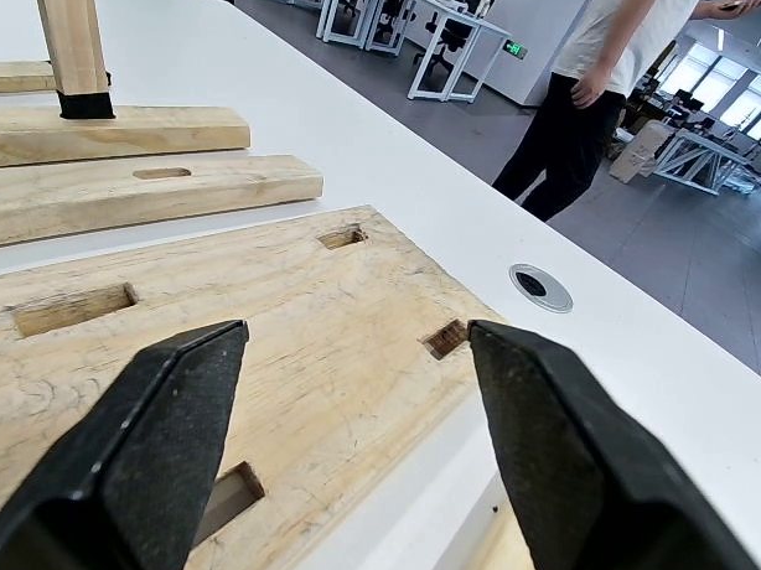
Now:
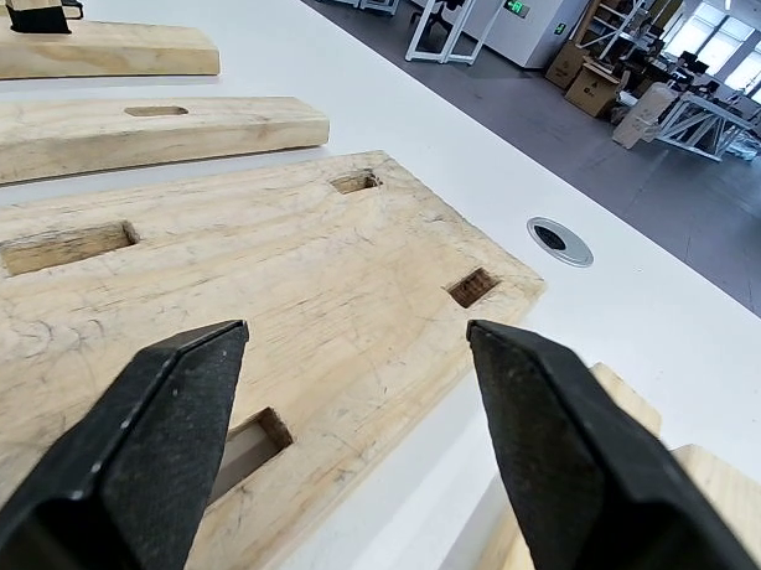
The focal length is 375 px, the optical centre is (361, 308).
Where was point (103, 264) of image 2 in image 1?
[104, 325]
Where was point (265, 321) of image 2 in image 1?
[248, 377]
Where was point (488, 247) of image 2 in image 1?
[466, 298]
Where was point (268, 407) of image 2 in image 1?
[244, 461]
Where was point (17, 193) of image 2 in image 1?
[31, 251]
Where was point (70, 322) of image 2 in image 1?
[70, 381]
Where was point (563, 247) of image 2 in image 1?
[543, 293]
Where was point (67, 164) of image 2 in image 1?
[77, 223]
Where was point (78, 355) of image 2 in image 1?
[76, 412]
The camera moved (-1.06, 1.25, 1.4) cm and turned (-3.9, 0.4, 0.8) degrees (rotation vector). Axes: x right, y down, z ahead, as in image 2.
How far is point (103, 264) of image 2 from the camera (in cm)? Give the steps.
Match in image 1: (104, 325)
Lens distortion: small
Without the rotation = (104, 325) rotated by (3.9, -0.4, -0.8) degrees = (101, 303)
Disparity in y = 303 − 264 = 39 px
Pixels from centre = 303 − 308 = -5 px
Depth = (focal length × move down − pixels from centre × move ahead) / disparity = (375 × 1.25 − (-5) × 1.4) / 39 = (468.75 − (-7)) / 39 = 475.75 / 39 = 12.2 cm
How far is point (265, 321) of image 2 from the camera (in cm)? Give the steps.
Match in image 1: (248, 377)
Lens distortion: small
Without the rotation = (248, 377) rotated by (3.9, -0.4, -0.8) degrees = (247, 353)
Disparity in y = 353 − 321 = 32 px
Pixels from centre = 353 − 308 = 45 px
Depth = (focal length × move down − pixels from centre × move ahead) / disparity = (375 × 1.25 − 45 × 1.4) / 32 = (468.75 − 63) / 32 = 405.75 / 32 = 12.7 cm
